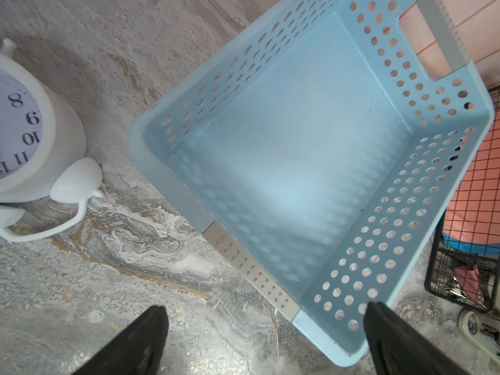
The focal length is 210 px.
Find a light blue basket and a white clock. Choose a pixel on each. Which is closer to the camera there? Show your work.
Light blue basket: pixel (307, 147), depth ≈ 23.9 cm
White clock: pixel (31, 163), depth ≈ 12.9 cm
Comparison: 12.9 < 23.9
Closer: white clock
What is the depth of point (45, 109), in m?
0.13
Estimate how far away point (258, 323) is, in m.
0.21
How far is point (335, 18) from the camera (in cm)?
25.7
